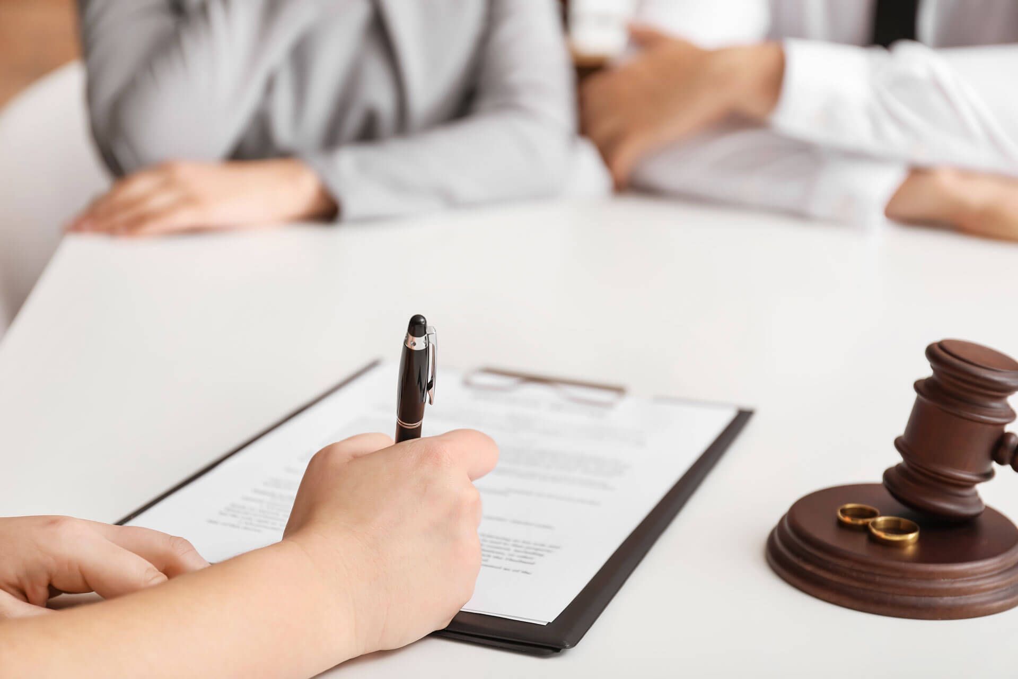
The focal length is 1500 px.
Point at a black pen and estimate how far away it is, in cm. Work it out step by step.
Position in the image: (415, 377)
Opposite edges: (407, 440), (423, 316)
Apparent size = sqrt((423 - 407)^2 + (440 - 316)^2) = 125 px
True size ≈ 5.2 cm
Distance = focal length * true size / apparent size = 1500 * 5.2 / 125 = 62.4 cm
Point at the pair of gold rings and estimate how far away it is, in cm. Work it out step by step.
Position in the image: (878, 524)
Opposite edges: (838, 510), (918, 539)
Apparent size = sqrt((918 - 838)^2 + (539 - 510)^2) = 85 px
True size ≈ 3.8 cm
Distance = focal length * true size / apparent size = 1500 * 3.8 / 85 = 67.1 cm
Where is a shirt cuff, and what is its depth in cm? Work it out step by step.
Position in the image: (819, 87)
Opposite edges: (780, 131), (855, 46)
Apparent size = sqrt((855 - 780)^2 + (131 - 46)^2) = 113 px
True size ≈ 9.8 cm
Distance = focal length * true size / apparent size = 1500 * 9.8 / 113 = 130.1 cm
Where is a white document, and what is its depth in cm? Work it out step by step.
Position in the image: (524, 498)
Opposite edges: (129, 522), (720, 433)
Apparent size = sqrt((720 - 129)^2 + (522 - 433)^2) = 598 px
True size ≈ 29.4 cm
Distance = focal length * true size / apparent size = 1500 * 29.4 / 598 = 73.7 cm
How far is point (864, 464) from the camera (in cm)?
76.5
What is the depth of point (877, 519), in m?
0.656
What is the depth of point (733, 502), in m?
0.722
